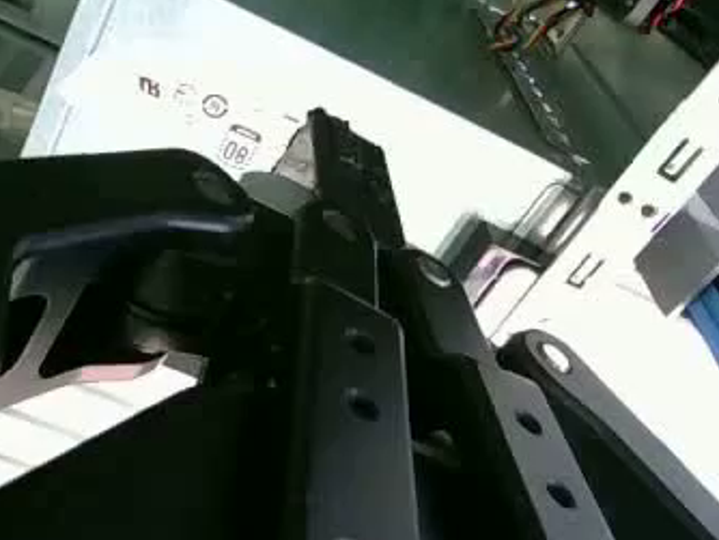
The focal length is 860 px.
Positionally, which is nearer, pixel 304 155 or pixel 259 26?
pixel 304 155

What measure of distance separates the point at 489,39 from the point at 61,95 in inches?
5.73

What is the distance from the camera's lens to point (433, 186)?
23.1cm

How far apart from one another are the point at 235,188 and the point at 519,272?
0.422 ft

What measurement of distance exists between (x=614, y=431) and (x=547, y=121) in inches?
6.31

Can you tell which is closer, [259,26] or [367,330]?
[367,330]

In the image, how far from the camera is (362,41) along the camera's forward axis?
22.8 cm

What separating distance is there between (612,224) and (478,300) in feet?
0.131

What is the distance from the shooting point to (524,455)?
9.0cm

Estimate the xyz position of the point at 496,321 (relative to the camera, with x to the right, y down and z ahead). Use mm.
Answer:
(37, 14, 242)

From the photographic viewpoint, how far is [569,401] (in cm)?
11.3

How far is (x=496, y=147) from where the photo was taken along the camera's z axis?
0.225 m

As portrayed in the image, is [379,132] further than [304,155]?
Yes

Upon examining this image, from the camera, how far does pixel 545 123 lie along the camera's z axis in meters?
0.253

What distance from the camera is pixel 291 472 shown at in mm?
74

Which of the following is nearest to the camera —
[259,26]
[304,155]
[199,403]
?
[199,403]

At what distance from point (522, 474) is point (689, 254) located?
1.143ft

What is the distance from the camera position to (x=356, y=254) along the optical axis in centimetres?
12.2

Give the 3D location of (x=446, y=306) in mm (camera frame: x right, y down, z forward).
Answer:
(12, 5, 121)

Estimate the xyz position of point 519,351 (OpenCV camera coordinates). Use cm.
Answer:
(2.2, 1.1, 12.0)

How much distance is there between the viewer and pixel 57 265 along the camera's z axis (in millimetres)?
95

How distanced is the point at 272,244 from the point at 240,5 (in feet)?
0.333

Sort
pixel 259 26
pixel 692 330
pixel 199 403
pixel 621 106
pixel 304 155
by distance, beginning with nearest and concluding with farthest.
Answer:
pixel 199 403
pixel 304 155
pixel 259 26
pixel 621 106
pixel 692 330
